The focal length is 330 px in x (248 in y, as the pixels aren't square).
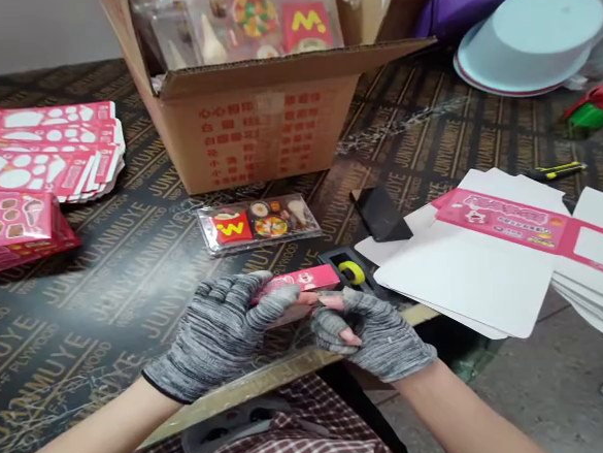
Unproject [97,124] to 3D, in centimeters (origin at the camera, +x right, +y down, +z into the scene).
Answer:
(-40.4, -26.1, 65.6)

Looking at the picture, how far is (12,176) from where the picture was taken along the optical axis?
1.742 ft

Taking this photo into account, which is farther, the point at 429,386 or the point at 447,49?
the point at 447,49

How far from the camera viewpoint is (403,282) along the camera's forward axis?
50.2 cm

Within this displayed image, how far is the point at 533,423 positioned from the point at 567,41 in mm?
1322

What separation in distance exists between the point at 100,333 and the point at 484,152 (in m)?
0.836

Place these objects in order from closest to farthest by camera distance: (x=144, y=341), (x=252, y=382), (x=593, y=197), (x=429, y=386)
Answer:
(x=429, y=386) < (x=252, y=382) < (x=144, y=341) < (x=593, y=197)

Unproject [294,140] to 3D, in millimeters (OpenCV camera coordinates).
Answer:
(-14, -181, 558)

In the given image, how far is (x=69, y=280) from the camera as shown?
1.511 ft

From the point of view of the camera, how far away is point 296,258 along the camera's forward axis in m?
0.531

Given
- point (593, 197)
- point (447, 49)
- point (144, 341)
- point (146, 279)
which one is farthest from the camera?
point (447, 49)

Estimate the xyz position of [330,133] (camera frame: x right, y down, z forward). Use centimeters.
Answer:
(4.7, -20.1, 58.5)

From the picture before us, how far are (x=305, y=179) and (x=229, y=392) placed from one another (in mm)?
480

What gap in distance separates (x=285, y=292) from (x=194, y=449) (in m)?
0.369

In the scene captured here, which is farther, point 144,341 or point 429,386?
point 144,341

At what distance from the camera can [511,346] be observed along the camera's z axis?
3.522 ft

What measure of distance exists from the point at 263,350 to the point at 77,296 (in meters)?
0.292

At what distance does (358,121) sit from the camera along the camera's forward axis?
782mm

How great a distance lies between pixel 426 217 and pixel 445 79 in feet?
1.900

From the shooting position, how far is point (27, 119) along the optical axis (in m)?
0.642

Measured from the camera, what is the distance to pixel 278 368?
0.395m

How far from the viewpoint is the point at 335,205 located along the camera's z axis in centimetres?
61.0

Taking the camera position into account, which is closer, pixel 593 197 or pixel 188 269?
pixel 188 269
